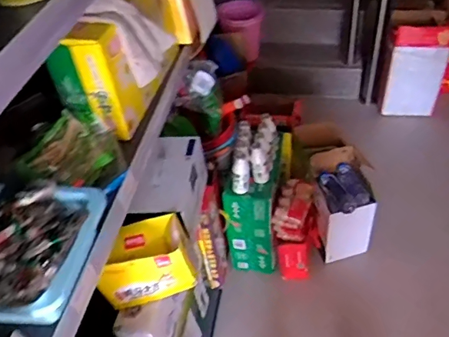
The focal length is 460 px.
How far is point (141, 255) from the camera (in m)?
0.956
